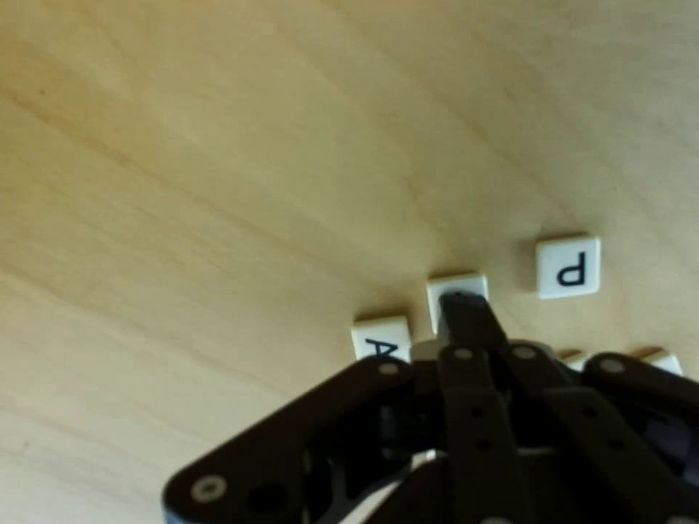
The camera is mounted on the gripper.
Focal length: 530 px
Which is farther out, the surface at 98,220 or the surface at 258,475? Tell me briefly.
My answer is the surface at 98,220.
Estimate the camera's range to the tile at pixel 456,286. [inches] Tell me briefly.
The depth is 6.6 inches.
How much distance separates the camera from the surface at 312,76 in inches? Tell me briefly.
Depth: 5.8 inches.
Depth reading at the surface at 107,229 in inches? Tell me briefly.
I'd say 6.7 inches.
